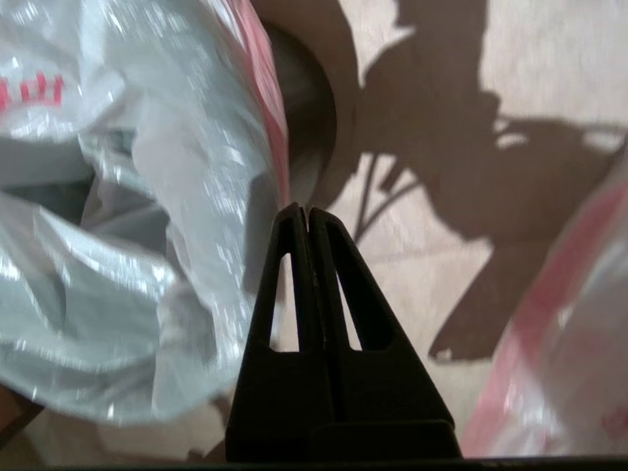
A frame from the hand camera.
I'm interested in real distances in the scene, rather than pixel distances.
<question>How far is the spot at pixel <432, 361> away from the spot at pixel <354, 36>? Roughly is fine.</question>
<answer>35 centimeters</answer>
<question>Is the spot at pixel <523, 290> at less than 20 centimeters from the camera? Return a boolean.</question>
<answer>false</answer>
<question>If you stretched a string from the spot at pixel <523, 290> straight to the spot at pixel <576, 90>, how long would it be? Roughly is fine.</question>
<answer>18 centimeters</answer>
